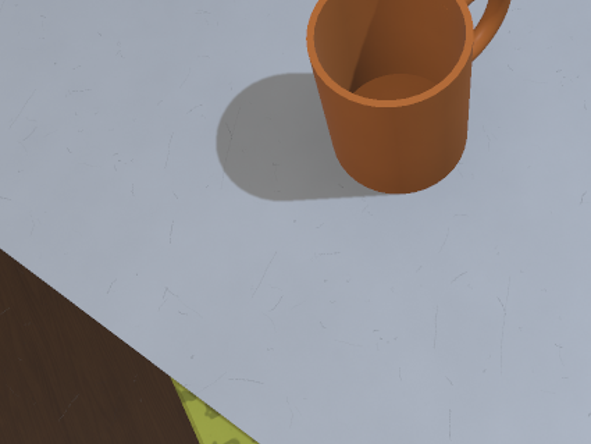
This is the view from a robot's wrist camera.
* **closest between the spot at [91, 401] and the mug located at [401, 57]:** The mug located at [401, 57]
* **depth to the spot at [123, 242]:** 413 millimeters
* **the spot at [508, 415] camera distance:** 356 millimeters
* **measured depth of the spot at [333, 305]:** 386 millimeters
* **the spot at [544, 178] range from camera:** 391 millimeters
* **farther from lens, the spot at [127, 422] or the spot at [531, 81]:** The spot at [127, 422]
* **dist the spot at [91, 401] to the mug located at [401, 57]:** 892 millimeters
